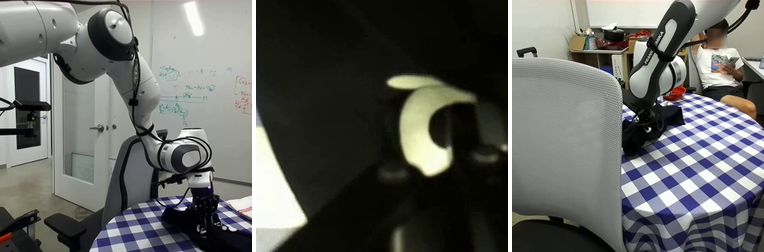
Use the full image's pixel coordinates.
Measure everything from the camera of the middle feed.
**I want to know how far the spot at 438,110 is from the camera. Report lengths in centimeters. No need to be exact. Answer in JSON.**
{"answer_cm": 16}

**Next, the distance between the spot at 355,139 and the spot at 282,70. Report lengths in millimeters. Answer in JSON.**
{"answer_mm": 33}

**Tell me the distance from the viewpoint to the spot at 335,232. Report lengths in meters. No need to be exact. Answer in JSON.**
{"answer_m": 0.11}

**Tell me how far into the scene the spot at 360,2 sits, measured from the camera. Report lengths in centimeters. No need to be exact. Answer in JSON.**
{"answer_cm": 16}

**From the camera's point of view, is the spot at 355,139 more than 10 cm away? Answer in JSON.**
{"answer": true}

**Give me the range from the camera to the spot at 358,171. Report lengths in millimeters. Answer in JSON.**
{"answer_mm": 215}

